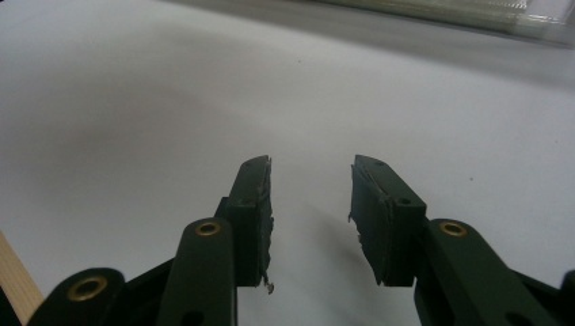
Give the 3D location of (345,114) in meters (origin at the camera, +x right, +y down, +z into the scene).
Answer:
(0.033, -0.028, 0.170)

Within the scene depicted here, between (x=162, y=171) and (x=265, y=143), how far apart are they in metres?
0.06

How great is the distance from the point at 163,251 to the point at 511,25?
0.24 metres

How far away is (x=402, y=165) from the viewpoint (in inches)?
5.64

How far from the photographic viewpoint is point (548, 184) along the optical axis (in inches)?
4.93

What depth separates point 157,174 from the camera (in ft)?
0.55

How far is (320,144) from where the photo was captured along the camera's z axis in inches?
6.29

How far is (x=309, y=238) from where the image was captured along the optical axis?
129 millimetres

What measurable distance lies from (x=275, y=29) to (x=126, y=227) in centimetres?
18.3

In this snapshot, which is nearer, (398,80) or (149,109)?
(398,80)

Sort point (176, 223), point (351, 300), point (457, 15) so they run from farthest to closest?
point (457, 15) > point (176, 223) > point (351, 300)

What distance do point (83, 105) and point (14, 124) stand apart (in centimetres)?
5.4

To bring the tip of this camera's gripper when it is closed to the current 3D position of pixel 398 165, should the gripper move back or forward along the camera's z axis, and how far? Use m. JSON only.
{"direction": "forward", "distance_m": 0.031}

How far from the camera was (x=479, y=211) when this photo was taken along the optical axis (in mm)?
123

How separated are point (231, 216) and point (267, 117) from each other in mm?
115

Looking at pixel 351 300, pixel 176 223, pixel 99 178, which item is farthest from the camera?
pixel 99 178

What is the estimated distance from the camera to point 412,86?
0.17 meters

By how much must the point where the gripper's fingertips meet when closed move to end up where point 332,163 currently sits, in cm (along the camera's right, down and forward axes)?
(1.5, -0.6, 3.9)

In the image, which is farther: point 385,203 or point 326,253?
point 326,253

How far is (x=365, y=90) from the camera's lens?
0.18 metres

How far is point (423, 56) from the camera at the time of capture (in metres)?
0.19

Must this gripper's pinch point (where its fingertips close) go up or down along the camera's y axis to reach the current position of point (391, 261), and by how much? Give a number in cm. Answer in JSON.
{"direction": "down", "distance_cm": 1.8}

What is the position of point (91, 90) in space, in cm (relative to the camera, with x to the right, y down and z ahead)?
(-15.5, -5.7, 23.3)

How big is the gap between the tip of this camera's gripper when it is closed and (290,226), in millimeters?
32

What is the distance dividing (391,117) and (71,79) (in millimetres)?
260

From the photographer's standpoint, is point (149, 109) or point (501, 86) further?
point (149, 109)

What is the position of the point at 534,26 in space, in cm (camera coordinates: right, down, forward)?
(14.8, -8.1, 17.5)
